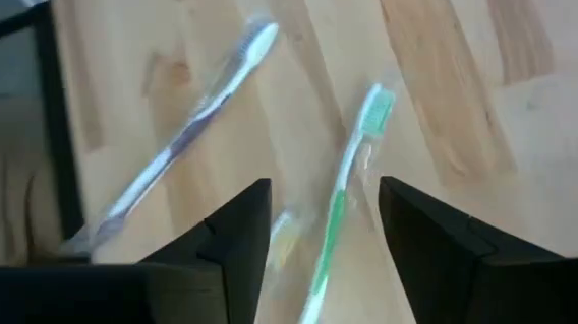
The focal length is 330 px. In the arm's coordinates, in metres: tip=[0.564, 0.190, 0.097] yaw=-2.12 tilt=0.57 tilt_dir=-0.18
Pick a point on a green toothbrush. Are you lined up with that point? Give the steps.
Green toothbrush: pixel (341, 186)
Spot straight below the gripper: (352, 194)
Error right in the image ≈ -0.007 m
Error up in the image ≈ 0.005 m
Image right, in the arm's axes = (cos(yaw), sin(yaw)) = (cos(-2.12), sin(-2.12)) = (-0.522, -0.853)
Image up, in the arm's axes = (-sin(yaw), cos(yaw)) = (0.853, -0.522)
Move = error right × image right + error up × image up = -0.007 × (-0.522, -0.853) + 0.005 × (0.853, -0.522) = (0.008, 0.003) m
Target = tip + move = (0.564, 0.190) + (0.008, 0.003) = (0.572, 0.193) m
Distance to move = √(0.008² + 0.003²) = 0.009 m
Lined up (within 0.02 m)? 0.009 < 0.02, so yes
